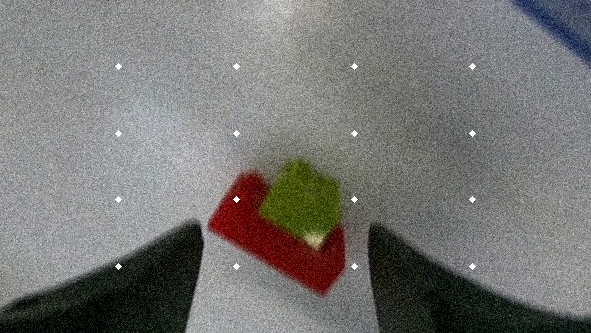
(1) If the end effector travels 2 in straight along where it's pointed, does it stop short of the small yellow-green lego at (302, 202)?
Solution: no
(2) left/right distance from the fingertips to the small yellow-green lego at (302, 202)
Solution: 0.3 in to the right
